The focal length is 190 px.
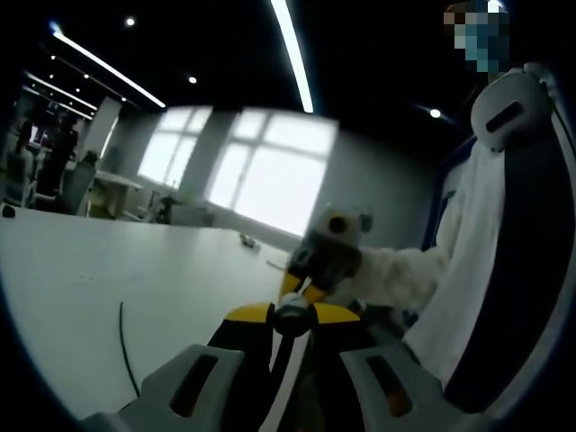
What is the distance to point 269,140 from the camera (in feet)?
8.593

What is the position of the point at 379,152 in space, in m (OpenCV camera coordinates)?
(1.182, -0.865, 2.240)

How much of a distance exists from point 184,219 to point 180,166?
198.3 cm

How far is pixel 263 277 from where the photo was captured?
3.285 feet

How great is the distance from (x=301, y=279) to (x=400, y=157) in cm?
260.1

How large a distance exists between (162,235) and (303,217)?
5.841 feet

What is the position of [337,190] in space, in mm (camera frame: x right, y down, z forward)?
(585, -342, 2334)

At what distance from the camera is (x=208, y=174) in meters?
2.780

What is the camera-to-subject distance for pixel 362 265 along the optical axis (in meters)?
0.315

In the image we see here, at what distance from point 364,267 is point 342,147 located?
2346 millimetres

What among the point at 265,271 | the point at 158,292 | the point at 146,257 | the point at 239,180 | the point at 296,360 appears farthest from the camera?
the point at 239,180

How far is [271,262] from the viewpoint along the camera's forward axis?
1377mm

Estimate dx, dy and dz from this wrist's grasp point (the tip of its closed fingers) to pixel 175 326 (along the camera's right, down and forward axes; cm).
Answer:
(-29.4, 21.5, 24.1)

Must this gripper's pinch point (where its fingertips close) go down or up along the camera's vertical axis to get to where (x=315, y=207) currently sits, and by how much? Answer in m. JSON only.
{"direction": "up", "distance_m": 0.186}

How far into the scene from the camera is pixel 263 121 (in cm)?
265.9

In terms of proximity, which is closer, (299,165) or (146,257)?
(146,257)

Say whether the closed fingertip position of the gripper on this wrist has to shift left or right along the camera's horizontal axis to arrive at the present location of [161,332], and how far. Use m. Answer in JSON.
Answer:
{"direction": "left", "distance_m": 0.306}

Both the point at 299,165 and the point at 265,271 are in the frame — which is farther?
the point at 299,165

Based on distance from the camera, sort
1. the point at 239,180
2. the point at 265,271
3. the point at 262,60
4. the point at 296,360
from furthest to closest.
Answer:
the point at 239,180, the point at 262,60, the point at 265,271, the point at 296,360

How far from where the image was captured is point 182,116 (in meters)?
2.993

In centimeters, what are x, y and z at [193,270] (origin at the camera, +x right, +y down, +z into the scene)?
(-42.5, 23.3, 74.0)

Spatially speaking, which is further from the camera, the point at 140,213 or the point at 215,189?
the point at 215,189

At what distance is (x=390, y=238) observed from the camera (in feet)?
7.063

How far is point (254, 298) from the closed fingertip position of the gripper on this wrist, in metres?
0.675

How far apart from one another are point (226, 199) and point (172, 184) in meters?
1.223

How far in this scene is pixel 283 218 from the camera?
2532 millimetres

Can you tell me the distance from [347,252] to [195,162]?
10.600 ft
